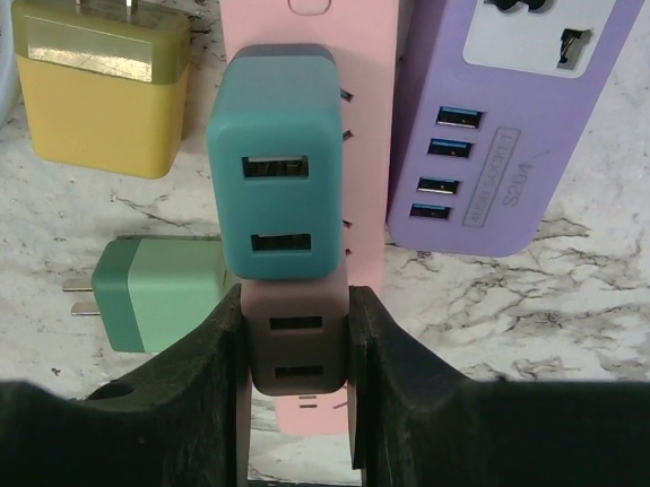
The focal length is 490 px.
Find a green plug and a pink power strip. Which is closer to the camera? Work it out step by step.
Green plug: pixel (158, 284), depth ≈ 17.1 cm
Pink power strip: pixel (311, 1), depth ≈ 11.7 cm
Comparison: 11.7 < 17.1
Answer: pink power strip
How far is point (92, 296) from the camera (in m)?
0.208
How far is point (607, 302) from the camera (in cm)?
22.0
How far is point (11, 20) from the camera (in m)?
0.120
